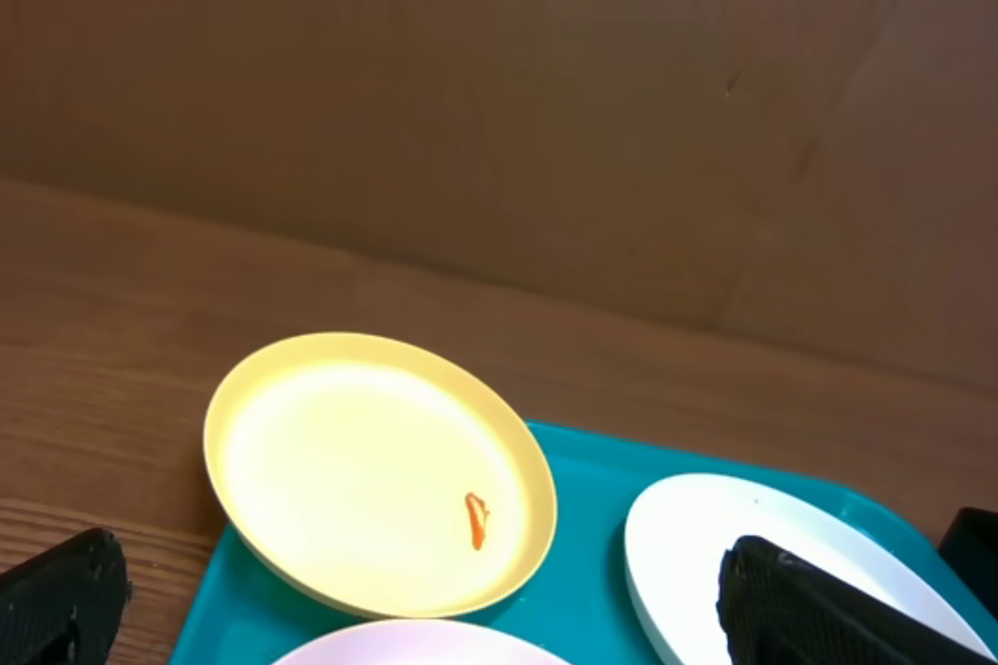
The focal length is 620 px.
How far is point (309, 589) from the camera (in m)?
0.25
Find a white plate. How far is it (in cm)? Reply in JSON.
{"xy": [698, 511], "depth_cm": 36.3}
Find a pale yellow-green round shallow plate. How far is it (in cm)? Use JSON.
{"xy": [368, 448], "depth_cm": 34.6}
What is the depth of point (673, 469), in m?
0.40
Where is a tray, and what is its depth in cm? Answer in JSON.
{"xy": [254, 618], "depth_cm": 25.8}
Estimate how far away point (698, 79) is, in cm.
51.6
